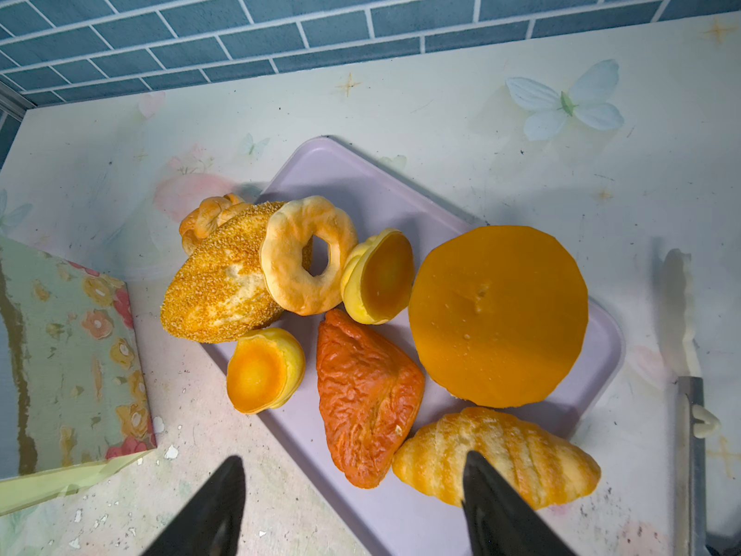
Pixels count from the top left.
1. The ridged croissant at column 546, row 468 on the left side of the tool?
no
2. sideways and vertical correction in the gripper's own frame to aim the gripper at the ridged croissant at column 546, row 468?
right: 0.137 m, down: 0.110 m
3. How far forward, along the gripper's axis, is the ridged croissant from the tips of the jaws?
0.077 m
